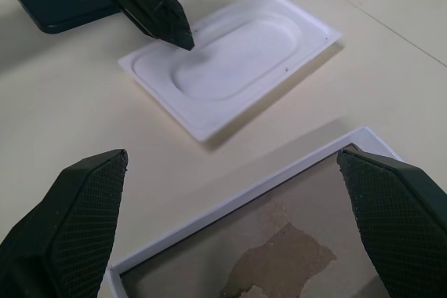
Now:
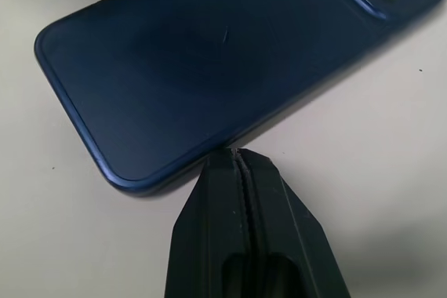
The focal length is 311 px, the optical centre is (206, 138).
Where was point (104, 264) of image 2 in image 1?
[56, 93]
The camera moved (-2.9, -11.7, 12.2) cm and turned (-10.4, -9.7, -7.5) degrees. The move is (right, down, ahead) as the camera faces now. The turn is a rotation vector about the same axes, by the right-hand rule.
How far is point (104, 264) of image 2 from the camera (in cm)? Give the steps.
In image 1: (56, 93)
Lens distortion: small
Corrected for the turn = (56, 93) rotated by (10.4, 9.7, 7.5) degrees = (122, 22)
Parallax in y = 22 - 264 = -242 px
Pixels from centre = 22 - 138 = -116 px
Depth = (focal length * move down - pixels from centre * move ahead) / parallax = (311 * (-11.7) - (-116) * 12.2) / (-242) = (-3638.7 - (-1415.2)) / (-242) = -2223.5 / (-242) = 9.2 cm
